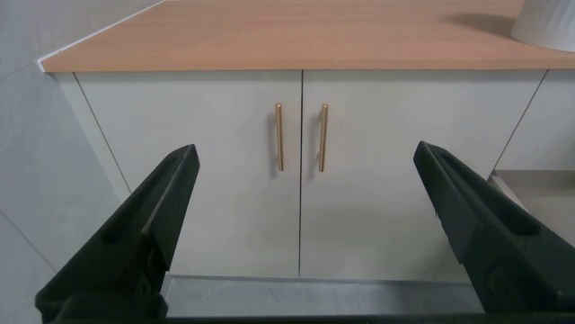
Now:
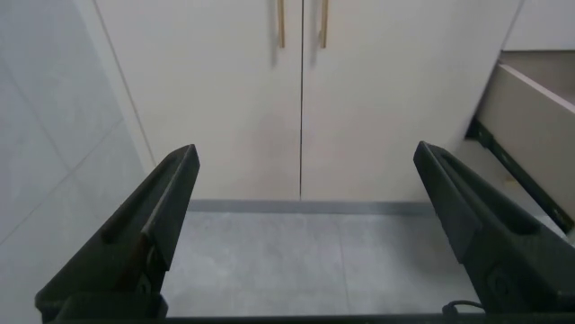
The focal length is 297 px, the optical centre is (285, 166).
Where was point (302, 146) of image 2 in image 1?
[300, 236]
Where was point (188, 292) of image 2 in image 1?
out of view
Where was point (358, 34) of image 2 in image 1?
[355, 156]
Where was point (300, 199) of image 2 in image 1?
[299, 277]
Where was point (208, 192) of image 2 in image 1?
[209, 269]
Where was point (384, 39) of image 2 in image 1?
[380, 160]
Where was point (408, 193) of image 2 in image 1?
[403, 271]
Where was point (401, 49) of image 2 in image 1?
[396, 167]
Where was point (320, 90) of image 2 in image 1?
[318, 196]
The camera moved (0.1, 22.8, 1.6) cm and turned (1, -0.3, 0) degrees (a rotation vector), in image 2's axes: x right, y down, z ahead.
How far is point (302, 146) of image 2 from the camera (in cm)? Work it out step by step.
Match in image 1: (300, 236)
Lens distortion: small
Corrected for the turn = (300, 236) rotated by (-1, 0.3, 0) degrees = (302, 242)
Disparity in y = 242 − 146 = 96 px
Pixels from centre = 242 − 166 = 76 px
Depth = (focal length × move down − pixels from centre × move ahead) / disparity = (297 × 22.8 − 76 × 1.6) / 96 = (6771.6 − 121.6) / 96 = 6650 / 96 = 69.3 cm
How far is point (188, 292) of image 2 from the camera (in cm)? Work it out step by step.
Match in image 1: out of view, so can't triangulate
Estimated depth ≈ 73.3 cm
